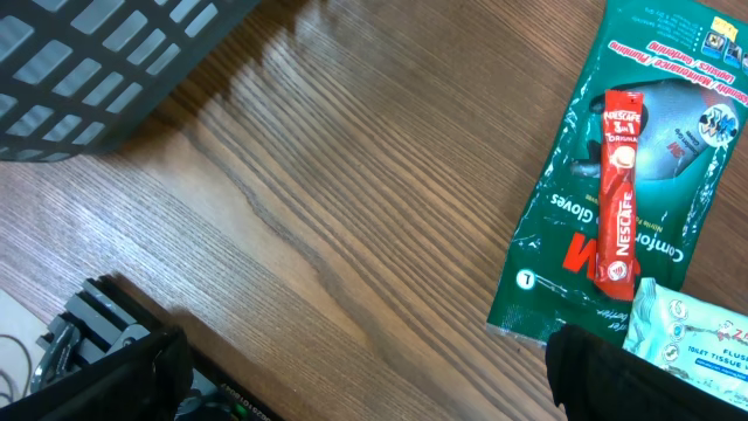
To close the sideways distance to the red coffee stick at (622, 117), should the arm shift right or left as seen by the wrist camera?
(A) right
(B) left
Answer: (A)
Moving your eyes downward from the top of the picture, which do you hit first: the red coffee stick at (622, 117) or the packet at (669, 53)?
(A) the packet
(B) the red coffee stick
Answer: (A)
Which side of the photo is the packet at (669, 53) not on, right or left?
(A) right
(B) left
Answer: (B)
